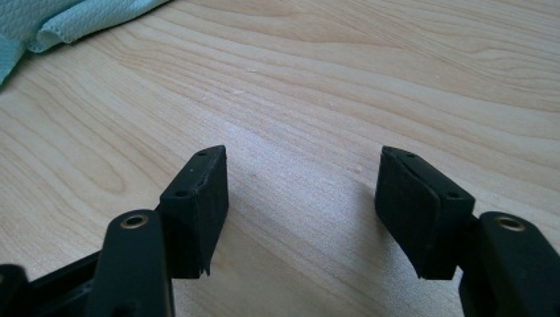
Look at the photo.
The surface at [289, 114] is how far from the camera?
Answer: ~127 mm
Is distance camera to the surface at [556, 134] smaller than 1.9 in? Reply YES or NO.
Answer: NO
